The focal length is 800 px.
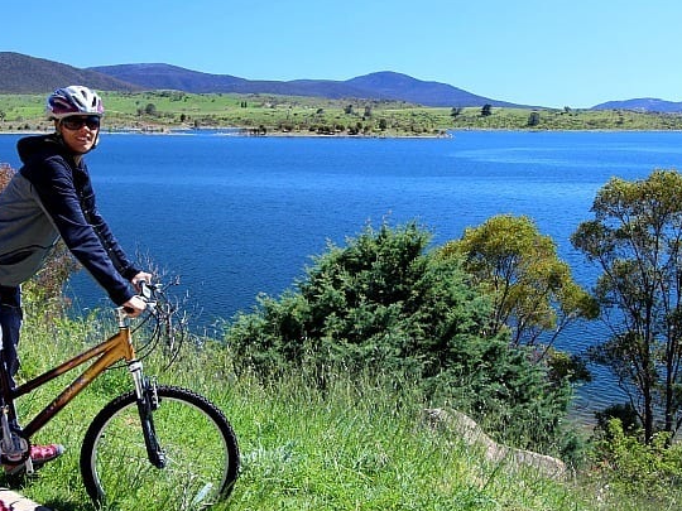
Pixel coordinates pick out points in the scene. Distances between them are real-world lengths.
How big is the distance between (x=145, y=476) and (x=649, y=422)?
2842 cm

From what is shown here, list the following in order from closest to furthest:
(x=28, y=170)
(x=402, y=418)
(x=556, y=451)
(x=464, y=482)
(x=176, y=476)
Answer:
(x=28, y=170) → (x=176, y=476) → (x=464, y=482) → (x=402, y=418) → (x=556, y=451)

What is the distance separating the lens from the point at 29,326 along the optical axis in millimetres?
9867

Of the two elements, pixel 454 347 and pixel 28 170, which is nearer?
pixel 28 170

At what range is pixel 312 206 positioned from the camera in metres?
65.3

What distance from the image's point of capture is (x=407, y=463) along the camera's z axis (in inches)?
222

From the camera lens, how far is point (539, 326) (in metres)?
34.7

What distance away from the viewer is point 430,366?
1503cm

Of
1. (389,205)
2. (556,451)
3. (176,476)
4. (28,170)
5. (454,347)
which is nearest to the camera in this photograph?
(28,170)

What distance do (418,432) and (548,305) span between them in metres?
28.5

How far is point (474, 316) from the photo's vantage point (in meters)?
16.4

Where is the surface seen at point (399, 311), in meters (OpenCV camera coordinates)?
(1.10, 1.05, 15.21)

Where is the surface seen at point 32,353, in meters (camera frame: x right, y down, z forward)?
(-2.90, 0.93, 7.48)

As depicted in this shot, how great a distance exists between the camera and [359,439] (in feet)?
19.7

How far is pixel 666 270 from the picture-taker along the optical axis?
110 ft

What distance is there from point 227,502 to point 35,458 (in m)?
1.19

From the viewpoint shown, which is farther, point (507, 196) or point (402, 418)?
point (507, 196)

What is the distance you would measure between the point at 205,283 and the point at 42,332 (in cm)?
2518

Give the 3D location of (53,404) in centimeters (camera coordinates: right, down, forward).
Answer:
(-164, 85, 455)

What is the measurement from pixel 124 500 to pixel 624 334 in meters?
31.2

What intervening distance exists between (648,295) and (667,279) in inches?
43.4

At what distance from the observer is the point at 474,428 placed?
7.98m

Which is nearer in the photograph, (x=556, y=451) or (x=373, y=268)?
(x=556, y=451)
